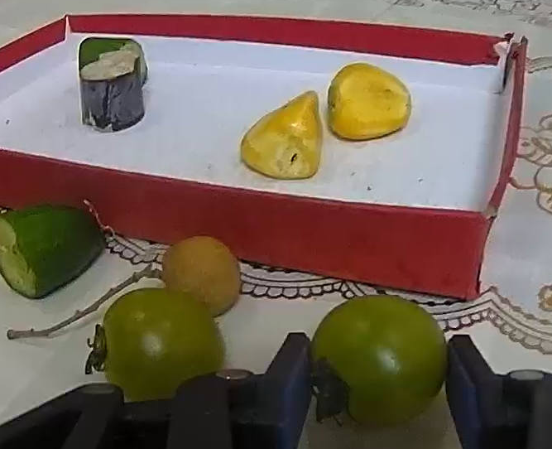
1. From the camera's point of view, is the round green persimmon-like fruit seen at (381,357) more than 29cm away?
No.
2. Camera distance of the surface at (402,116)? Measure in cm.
29.5
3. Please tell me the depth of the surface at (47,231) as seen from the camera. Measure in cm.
21.1
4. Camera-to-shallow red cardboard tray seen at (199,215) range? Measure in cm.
21.7
